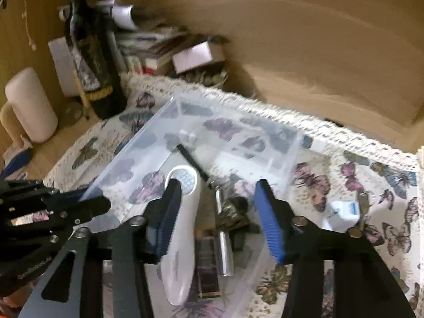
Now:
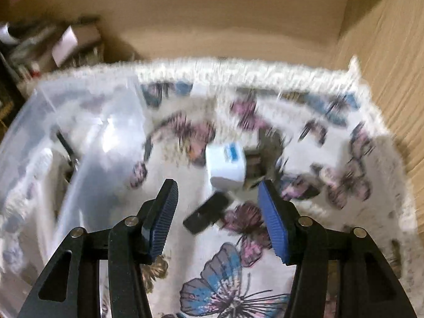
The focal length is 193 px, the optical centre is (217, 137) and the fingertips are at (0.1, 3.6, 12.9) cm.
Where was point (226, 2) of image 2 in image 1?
[345, 72]
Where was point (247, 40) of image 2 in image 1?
[350, 108]
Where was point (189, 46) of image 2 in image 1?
[304, 97]
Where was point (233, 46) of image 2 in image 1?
[338, 110]
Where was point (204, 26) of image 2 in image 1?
[323, 86]
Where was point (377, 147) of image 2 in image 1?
[422, 217]
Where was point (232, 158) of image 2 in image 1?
[353, 211]
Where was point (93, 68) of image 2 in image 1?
[225, 93]
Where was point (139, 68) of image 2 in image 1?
[269, 108]
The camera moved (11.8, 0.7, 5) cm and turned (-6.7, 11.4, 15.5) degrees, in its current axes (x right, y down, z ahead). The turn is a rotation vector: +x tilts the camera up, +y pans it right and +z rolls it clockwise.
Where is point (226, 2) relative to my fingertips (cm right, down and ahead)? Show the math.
Same point in image 1: (345, 72)
Lens distortion: too large to triangulate
Depth ≈ 24.1 cm
Right of the camera ≈ 1.4 cm
Down from the camera ≈ -20.6 cm
Offset = (right, down, depth) - fingertips = (1.4, -20.6, 24.1) - (0.1, 3.6, 12.9) = (1.3, -24.2, 11.2) cm
Between the fingers? no
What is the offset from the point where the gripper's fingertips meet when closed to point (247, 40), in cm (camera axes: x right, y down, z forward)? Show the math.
Same point in image 1: (350, 108)
Lens distortion: too large to triangulate
Depth ≈ 29.0 cm
Right of the camera ≈ 5.0 cm
Down from the camera ≈ -16.3 cm
Offset = (right, down, depth) - fingertips = (5.0, -16.3, 29.0) - (0.1, 3.6, 12.9) = (4.9, -19.9, 16.1) cm
Between the fingers? no
